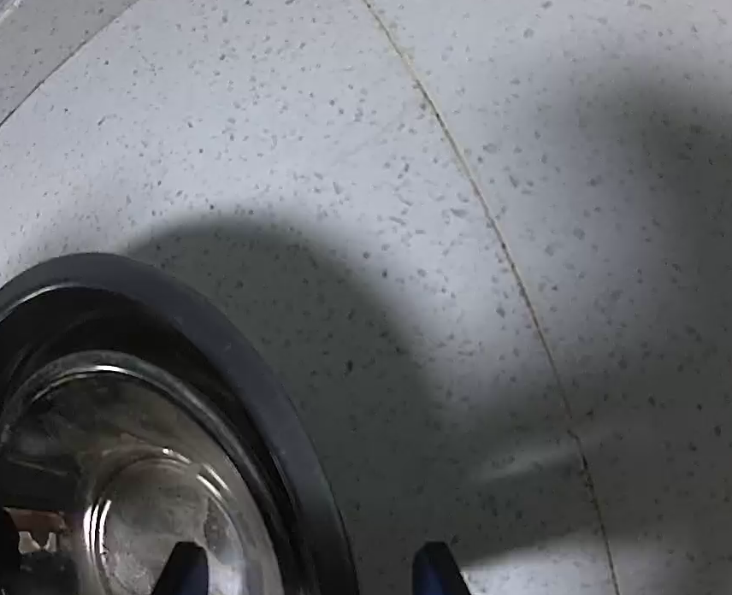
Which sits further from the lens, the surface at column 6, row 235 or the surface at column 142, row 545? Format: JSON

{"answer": "surface at column 6, row 235"}

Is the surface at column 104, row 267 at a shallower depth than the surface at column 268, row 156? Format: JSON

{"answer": true}

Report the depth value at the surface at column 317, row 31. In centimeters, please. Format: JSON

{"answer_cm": 19.2}

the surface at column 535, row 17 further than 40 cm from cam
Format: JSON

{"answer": false}

